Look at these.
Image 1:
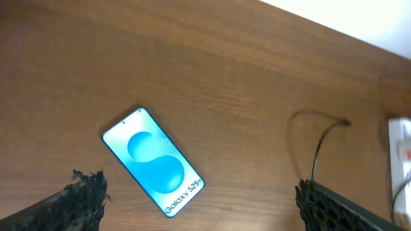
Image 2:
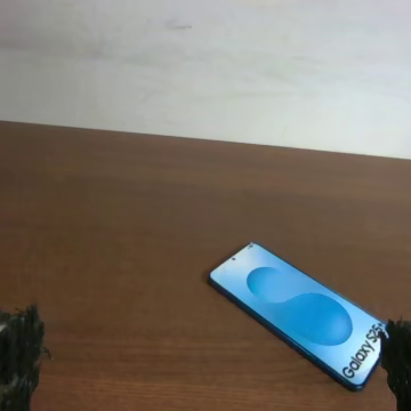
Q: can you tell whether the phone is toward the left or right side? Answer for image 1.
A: left
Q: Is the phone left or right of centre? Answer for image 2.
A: right
